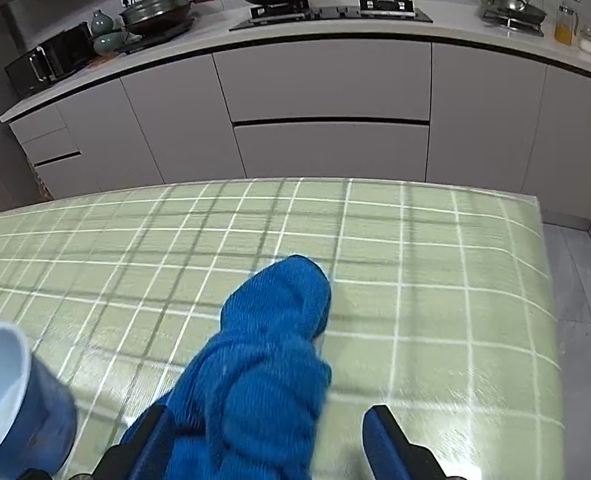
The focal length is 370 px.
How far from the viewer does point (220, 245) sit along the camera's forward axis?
0.23 m

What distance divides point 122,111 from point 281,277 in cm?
159.8

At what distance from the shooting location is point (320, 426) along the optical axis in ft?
0.46

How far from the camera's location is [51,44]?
53.77 inches

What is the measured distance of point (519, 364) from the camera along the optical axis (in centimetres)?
14.4

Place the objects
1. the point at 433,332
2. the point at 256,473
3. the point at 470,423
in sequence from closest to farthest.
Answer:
1. the point at 256,473
2. the point at 470,423
3. the point at 433,332

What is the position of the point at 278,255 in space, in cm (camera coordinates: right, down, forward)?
(-1.0, 0.9, 21.7)

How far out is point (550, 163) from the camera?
121.6 cm

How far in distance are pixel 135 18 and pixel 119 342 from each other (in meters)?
1.70

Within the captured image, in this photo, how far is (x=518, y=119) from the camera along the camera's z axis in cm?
114.5

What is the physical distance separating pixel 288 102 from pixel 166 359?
1.31 m

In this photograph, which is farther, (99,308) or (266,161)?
(266,161)

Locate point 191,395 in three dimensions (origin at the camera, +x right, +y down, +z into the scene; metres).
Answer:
(-0.041, 0.060, 0.129)

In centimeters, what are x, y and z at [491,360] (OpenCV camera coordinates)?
(9.4, 5.2, 14.8)

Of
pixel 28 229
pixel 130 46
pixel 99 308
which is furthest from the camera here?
pixel 130 46

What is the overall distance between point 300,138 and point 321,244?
129.6cm

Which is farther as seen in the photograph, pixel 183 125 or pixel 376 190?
pixel 183 125

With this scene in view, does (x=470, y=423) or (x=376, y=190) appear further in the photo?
(x=376, y=190)

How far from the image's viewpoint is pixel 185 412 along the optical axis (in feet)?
0.43

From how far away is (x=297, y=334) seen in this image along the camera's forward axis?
0.441ft

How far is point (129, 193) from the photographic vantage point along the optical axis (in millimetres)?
302

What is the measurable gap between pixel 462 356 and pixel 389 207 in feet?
0.37

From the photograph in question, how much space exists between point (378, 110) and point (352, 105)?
0.319 feet
